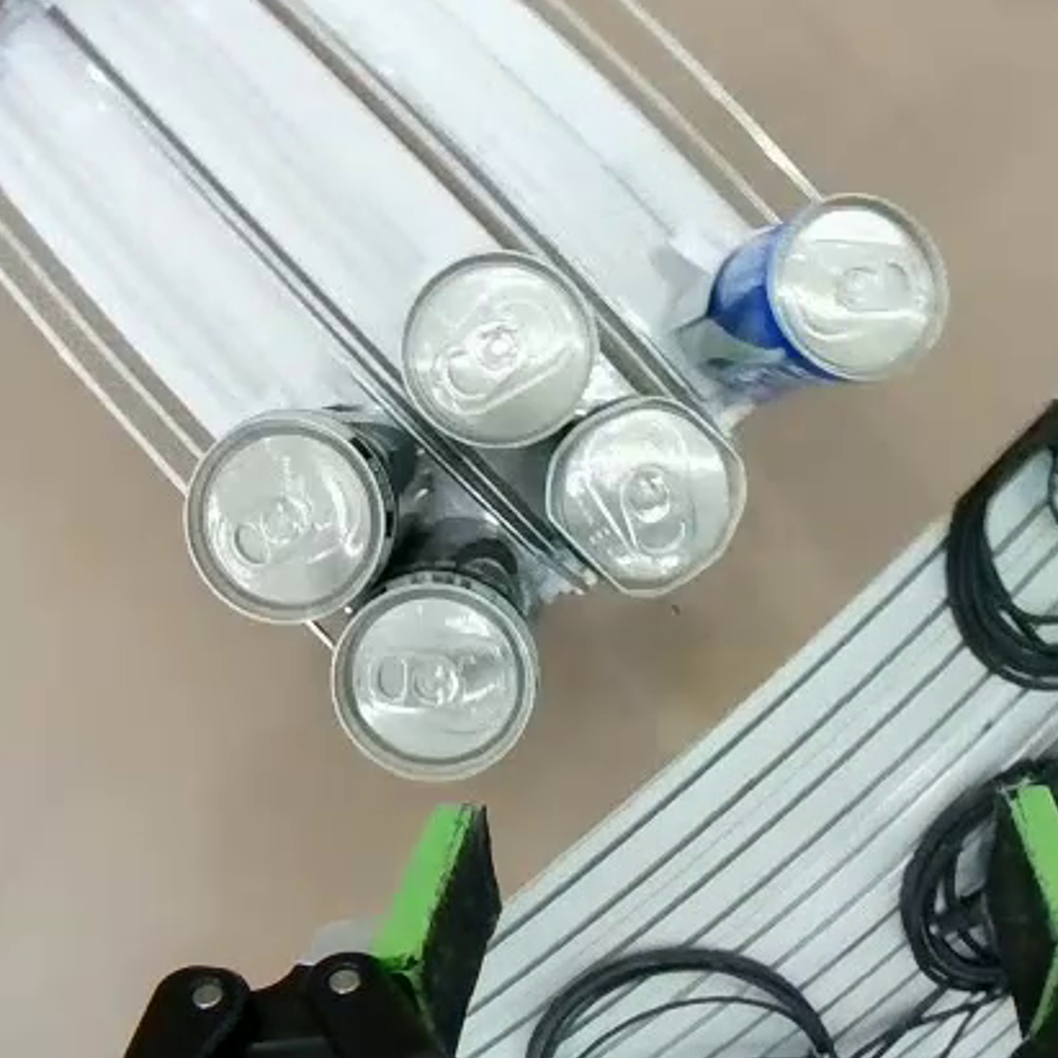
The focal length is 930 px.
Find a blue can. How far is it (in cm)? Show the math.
Position in the image: (837, 292)
Endpoints: (774, 227), (850, 379)
Size in pixels = sqrt((850 - 774)^2 + (379 - 227)^2) = 170 px
Actual size: about 4.6 cm
Depth = focal length * actual size / size in pixels = 930 * 4.6 / 170 = 25.2 cm
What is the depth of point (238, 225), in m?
0.348
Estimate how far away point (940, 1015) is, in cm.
59.1
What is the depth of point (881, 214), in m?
0.240
